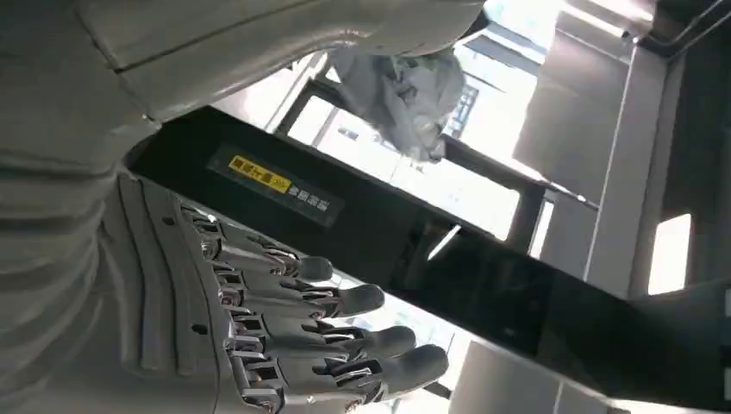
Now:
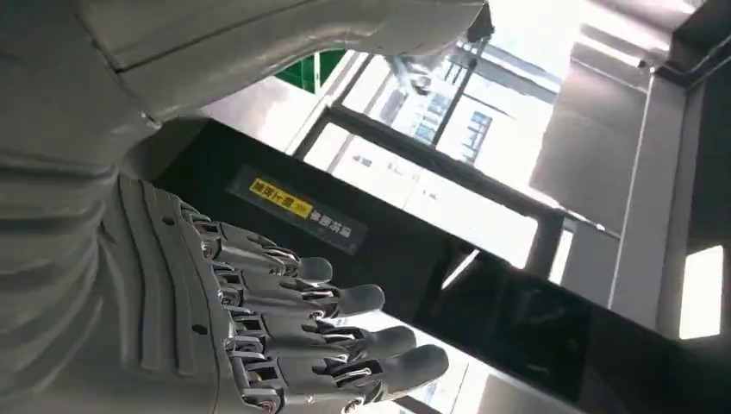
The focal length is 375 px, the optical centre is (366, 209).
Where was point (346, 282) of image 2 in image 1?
[325, 254]
